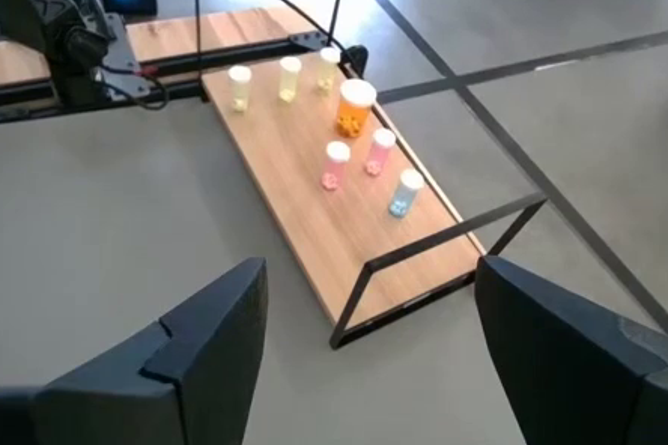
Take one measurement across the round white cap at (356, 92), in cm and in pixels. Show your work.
Actual span ≈ 4.4 cm
Edge pixels: (340, 88), (375, 97)
Apparent span = √((375 − 340)² + (97 − 88)²) = 36 px
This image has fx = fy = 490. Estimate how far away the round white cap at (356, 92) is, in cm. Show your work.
Depth = focal length × actual span / apparent span = 490 × 4.4 / 36 = 59.9 cm
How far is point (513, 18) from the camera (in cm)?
264.4
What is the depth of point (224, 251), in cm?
56.8
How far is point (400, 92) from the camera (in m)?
2.123
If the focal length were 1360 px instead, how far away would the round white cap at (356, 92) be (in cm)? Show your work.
Depth = focal length × actual span / apparent span = 1360 × 4.4 / 36 = 166.2 cm
